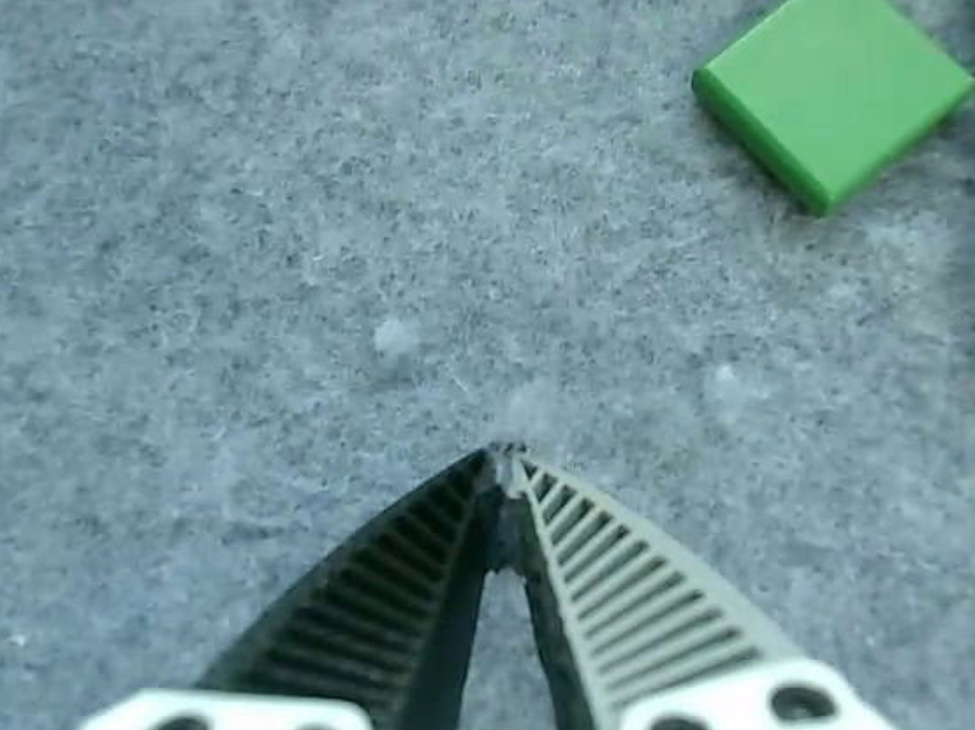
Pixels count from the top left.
Which vertical edge of the frame is not the closest one to the green square, left or right? -> Left
To remove the green square from the shot by discarding one half, right or left, which half goes? -> Right
